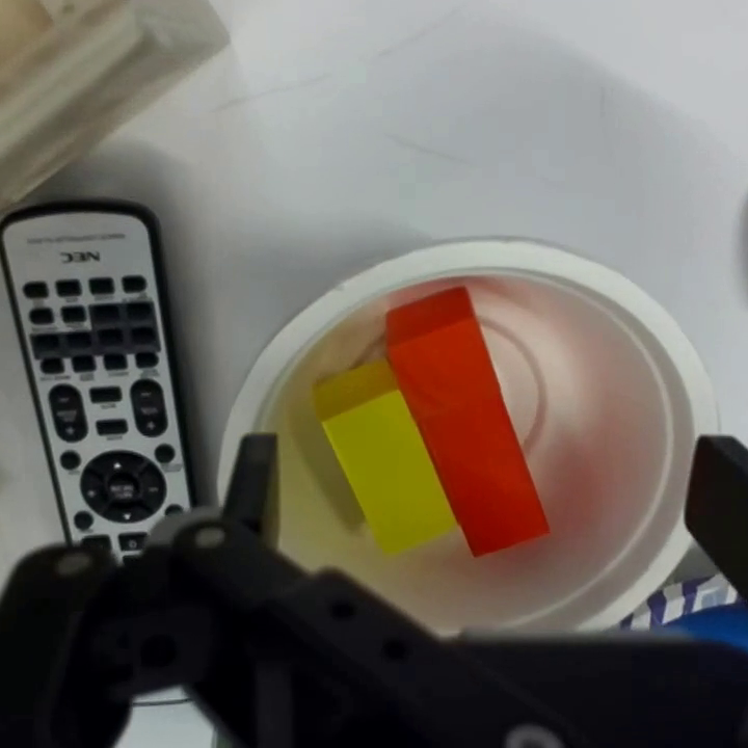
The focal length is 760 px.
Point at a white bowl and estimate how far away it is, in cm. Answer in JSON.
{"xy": [618, 435], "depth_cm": 26.1}
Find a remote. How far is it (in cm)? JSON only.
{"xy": [94, 364], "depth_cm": 25.5}
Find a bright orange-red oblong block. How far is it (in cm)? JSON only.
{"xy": [468, 426], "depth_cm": 25.2}
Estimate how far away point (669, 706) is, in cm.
8.5
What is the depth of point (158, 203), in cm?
25.7
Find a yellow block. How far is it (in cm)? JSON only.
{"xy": [390, 462], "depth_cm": 25.7}
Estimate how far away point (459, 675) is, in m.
0.079
